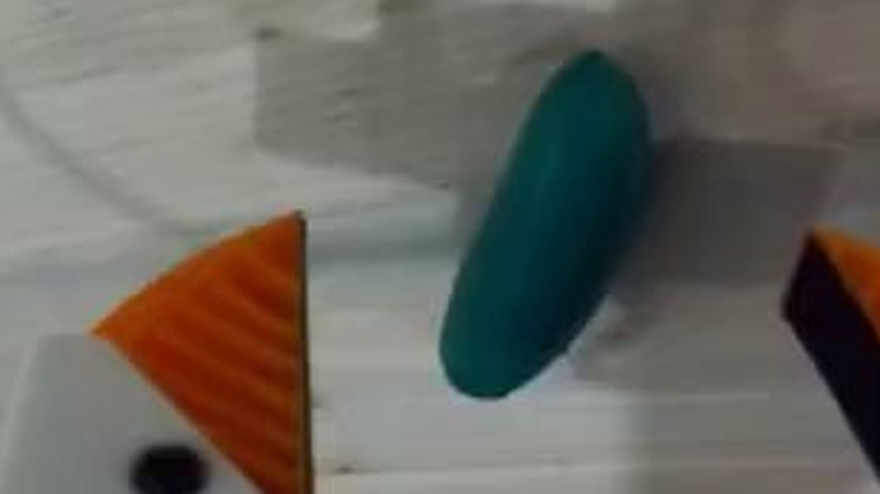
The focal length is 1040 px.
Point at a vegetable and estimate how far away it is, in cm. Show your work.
Position in the image: (544, 227)
Edge pixels: (491, 205), (624, 264)
Apparent size = sqrt((624 - 491)^2 + (264 - 205)^2) = 145 px
Real size: about 3.1 cm
Depth = focal length * real size / apparent size = 1040 * 3.1 / 145 = 22.2 cm
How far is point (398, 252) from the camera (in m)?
0.269
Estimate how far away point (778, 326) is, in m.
0.251
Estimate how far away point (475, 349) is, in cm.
23.9
